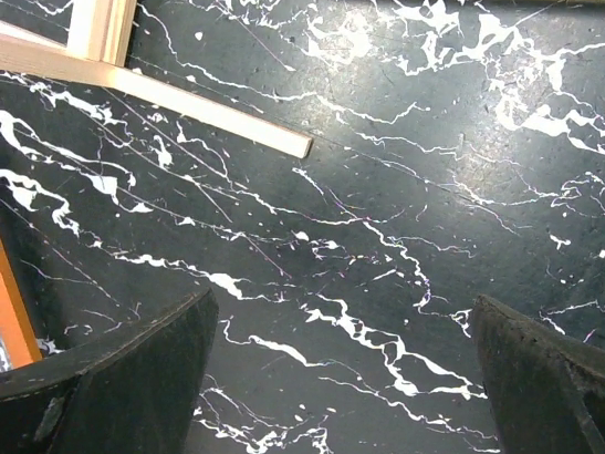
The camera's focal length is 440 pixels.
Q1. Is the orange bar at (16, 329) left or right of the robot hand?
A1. left

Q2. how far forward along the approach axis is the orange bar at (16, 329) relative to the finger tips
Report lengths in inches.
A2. 2.9

